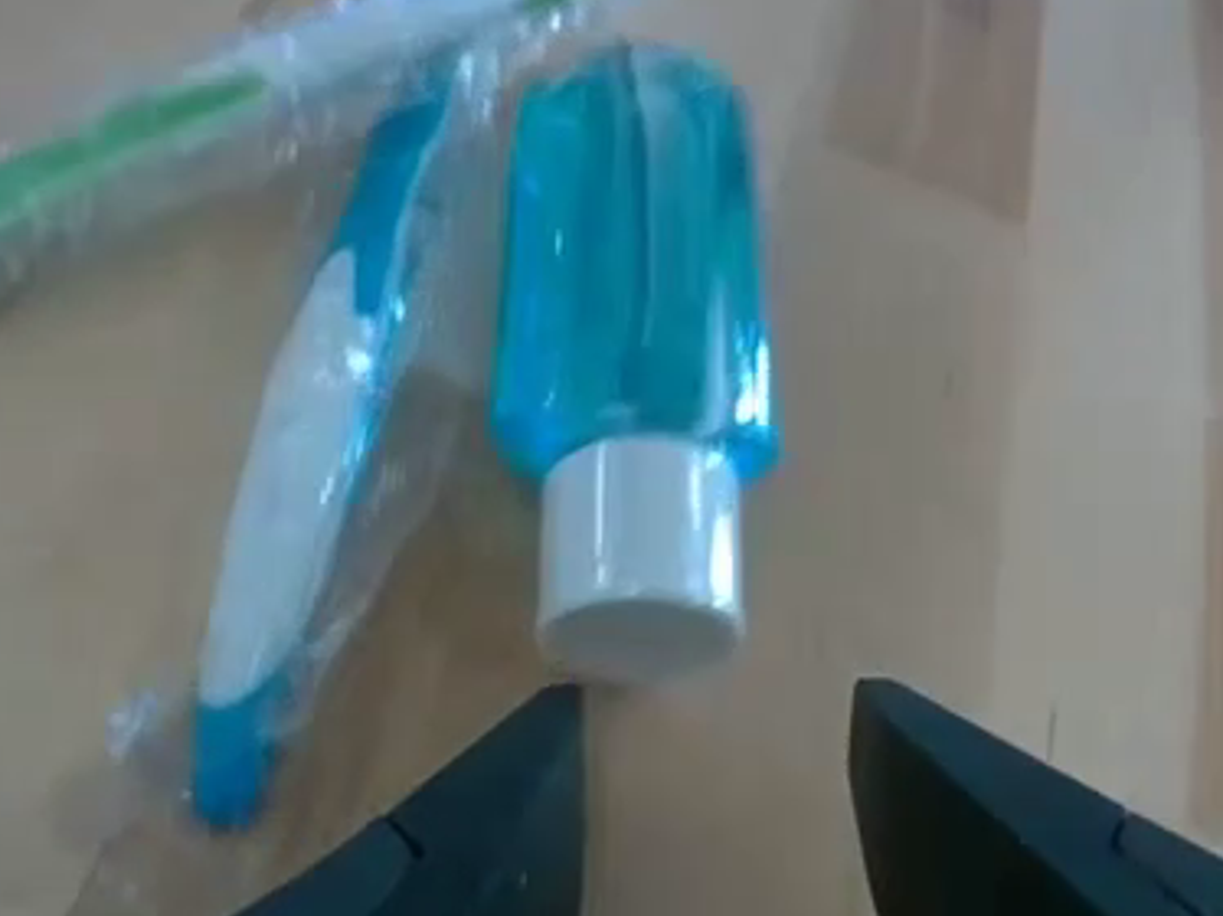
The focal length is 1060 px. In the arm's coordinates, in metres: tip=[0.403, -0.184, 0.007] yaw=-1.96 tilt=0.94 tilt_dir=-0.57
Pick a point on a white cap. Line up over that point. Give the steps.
White cap: at (642, 551)
Spot straight below the gripper: (693, 761)
Offset right in the image ~ -0.011 m
Offset up in the image ~ 0.013 m
Image right, in the arm's axes = (cos(yaw), sin(yaw)) = (cos(-1.96), sin(-1.96)) = (-0.379, -0.925)
Image up, in the arm's axes = (-sin(yaw), cos(yaw)) = (0.925, -0.379)
Move = offset right * image right + offset up * image up = -0.011 * (-0.379, -0.925) + 0.013 * (0.925, -0.379) = (0.016, 0.005) m
Target = tip + move = (0.403, -0.184) + (0.016, 0.005) = (0.419, -0.179) m
Distance to move = sqrt(0.016**2 + 0.005**2) = 0.017 m
Already lined up (within 0.02 m)? 0.017 < 0.02, so yes
